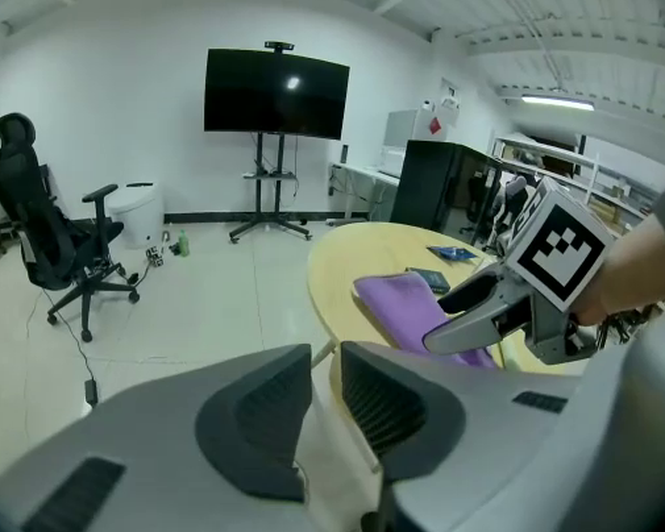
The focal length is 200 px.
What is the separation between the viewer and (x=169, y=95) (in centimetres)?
168.6

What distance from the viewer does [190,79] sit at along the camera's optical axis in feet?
5.549

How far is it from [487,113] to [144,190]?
25.242ft

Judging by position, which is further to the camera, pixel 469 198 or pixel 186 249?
pixel 186 249

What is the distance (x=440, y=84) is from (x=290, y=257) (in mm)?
4730

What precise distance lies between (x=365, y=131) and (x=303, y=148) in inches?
48.14

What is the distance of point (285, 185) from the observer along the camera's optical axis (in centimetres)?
307.7

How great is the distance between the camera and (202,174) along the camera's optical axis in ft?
8.074

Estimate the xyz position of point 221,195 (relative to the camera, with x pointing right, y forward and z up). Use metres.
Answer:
(-1.734, 2.742, 1.074)

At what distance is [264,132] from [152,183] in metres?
1.774

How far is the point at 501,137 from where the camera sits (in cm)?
433.2

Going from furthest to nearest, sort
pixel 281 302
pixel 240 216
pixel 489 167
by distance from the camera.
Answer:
pixel 240 216
pixel 281 302
pixel 489 167

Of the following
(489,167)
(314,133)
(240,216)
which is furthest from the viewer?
(240,216)

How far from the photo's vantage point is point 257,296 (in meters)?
1.731

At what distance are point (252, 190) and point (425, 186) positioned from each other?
2609 millimetres

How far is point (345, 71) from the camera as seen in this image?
1.884 meters

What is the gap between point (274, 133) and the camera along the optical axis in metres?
2.088

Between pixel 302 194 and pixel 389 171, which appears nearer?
pixel 389 171

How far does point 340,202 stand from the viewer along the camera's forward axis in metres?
3.686

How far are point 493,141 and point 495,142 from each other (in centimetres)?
18.9

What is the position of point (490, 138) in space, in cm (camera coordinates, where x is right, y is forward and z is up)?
(468.4, 423.7, 357.5)

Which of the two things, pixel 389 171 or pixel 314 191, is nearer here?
pixel 389 171

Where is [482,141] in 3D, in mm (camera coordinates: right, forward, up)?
(4273, 4186, 3373)
